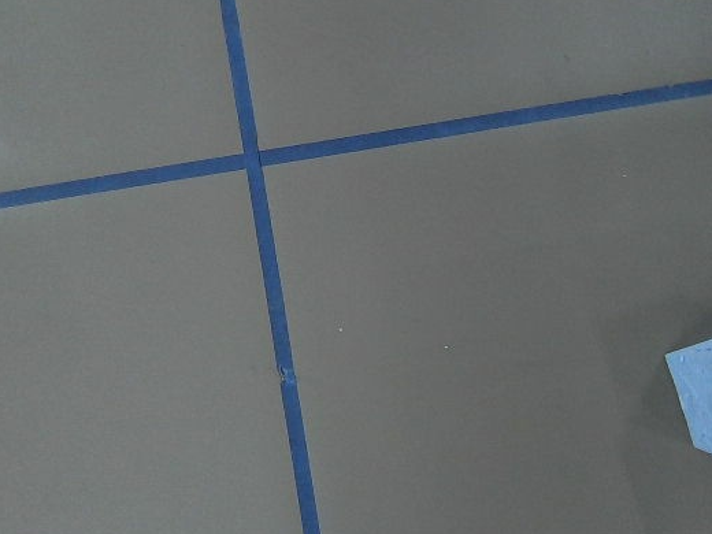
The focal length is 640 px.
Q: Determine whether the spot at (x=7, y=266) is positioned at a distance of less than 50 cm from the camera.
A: Yes.
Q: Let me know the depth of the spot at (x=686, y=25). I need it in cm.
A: As far as I can tell, the spot at (x=686, y=25) is 40.9 cm from the camera.
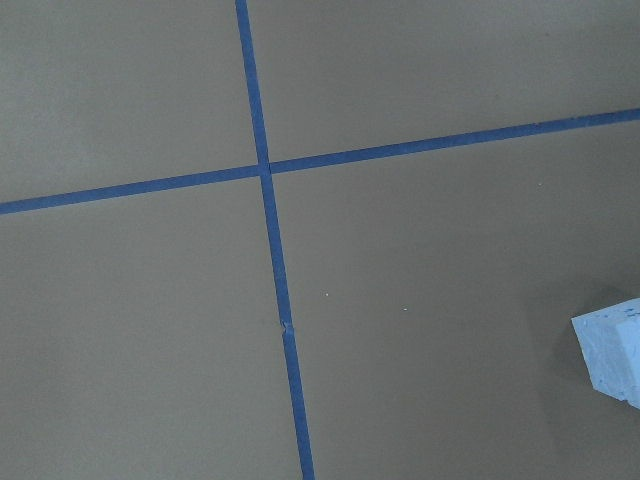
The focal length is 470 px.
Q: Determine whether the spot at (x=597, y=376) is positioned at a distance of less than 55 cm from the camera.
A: Yes.
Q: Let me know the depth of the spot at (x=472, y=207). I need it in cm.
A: As far as I can tell, the spot at (x=472, y=207) is 38.5 cm from the camera.
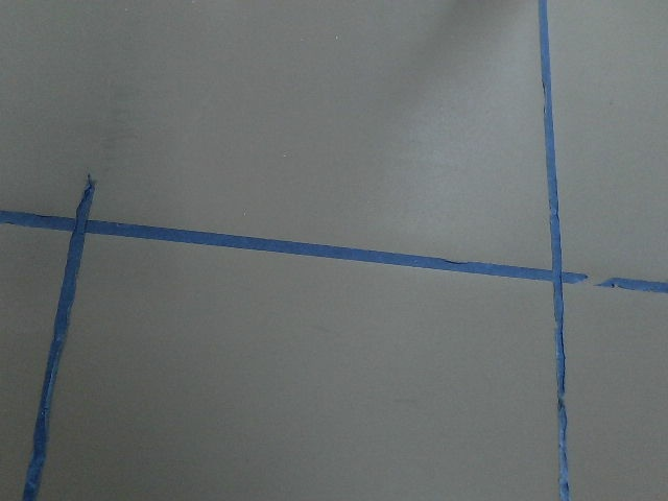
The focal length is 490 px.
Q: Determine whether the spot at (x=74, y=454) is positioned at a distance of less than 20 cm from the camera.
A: No.
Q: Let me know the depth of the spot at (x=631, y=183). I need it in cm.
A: As far as I can tell, the spot at (x=631, y=183) is 48.2 cm from the camera.
